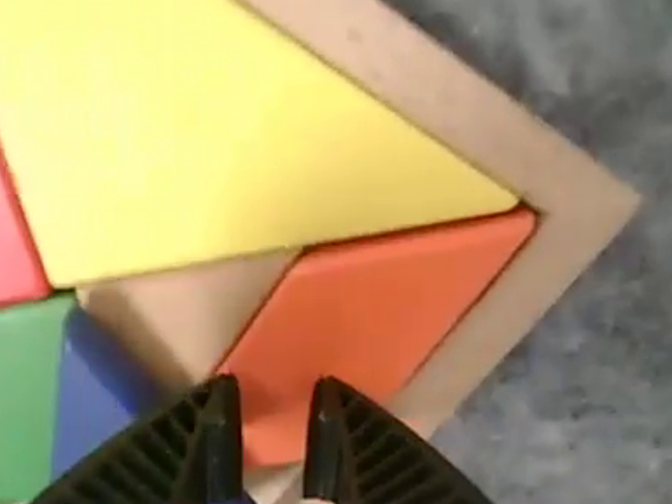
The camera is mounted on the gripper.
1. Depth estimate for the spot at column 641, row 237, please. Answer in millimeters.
About 124 millimeters.
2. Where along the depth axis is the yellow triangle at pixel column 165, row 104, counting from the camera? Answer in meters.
About 0.107 meters.
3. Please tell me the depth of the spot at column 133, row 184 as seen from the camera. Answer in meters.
About 0.111 meters.
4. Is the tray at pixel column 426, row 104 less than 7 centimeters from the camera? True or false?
False.
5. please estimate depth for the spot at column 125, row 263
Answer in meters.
About 0.116 meters.
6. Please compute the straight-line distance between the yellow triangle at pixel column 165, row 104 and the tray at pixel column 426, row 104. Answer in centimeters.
About 3.5 centimeters.
